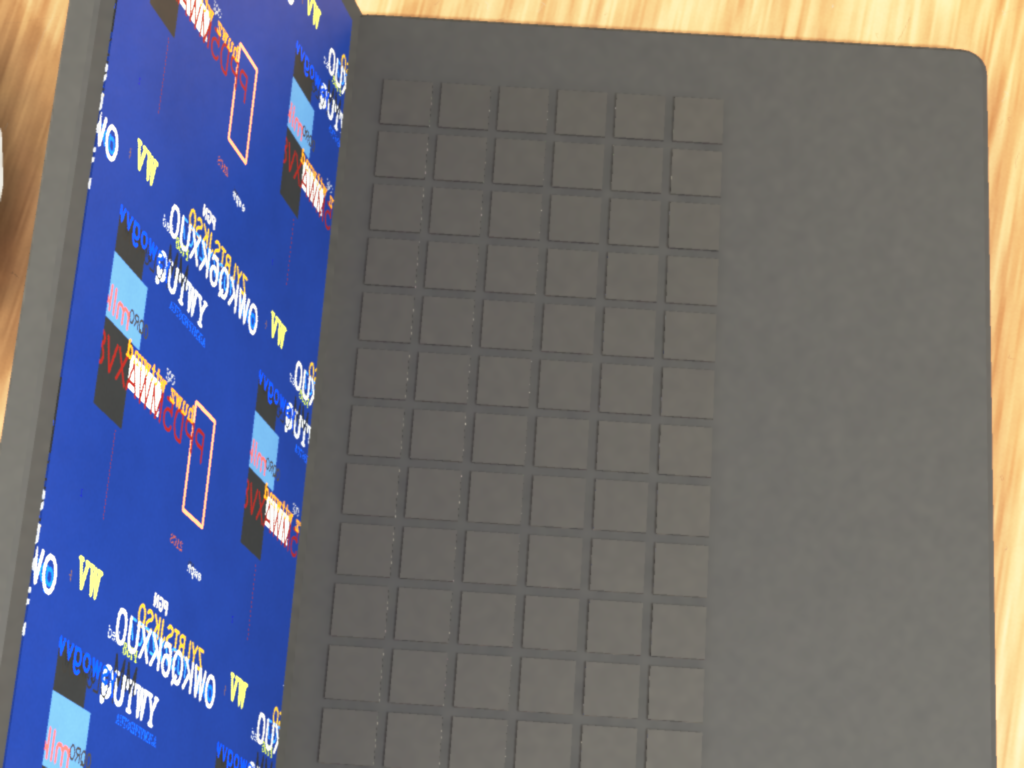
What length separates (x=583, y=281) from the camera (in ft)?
2.320

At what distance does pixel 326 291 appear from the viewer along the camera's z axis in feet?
2.300

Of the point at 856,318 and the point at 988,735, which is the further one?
the point at 856,318

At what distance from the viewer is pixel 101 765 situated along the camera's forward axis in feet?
1.712

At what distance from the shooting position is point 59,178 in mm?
513

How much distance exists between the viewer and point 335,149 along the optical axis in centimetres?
71.1

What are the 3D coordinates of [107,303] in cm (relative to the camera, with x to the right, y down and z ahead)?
(-9.6, -1.9, 53.0)

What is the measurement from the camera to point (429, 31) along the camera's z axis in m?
0.741

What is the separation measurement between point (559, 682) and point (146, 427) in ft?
0.553

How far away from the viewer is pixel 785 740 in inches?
25.82

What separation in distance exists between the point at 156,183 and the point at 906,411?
10.05 inches

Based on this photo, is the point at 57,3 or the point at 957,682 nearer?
the point at 957,682

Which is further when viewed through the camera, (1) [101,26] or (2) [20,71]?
(2) [20,71]

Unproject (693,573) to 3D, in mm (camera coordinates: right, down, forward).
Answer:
(54, 57, 673)

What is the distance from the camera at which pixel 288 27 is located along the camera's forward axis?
667mm

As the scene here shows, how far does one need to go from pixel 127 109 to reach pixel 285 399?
13.7cm

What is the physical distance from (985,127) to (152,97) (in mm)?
297
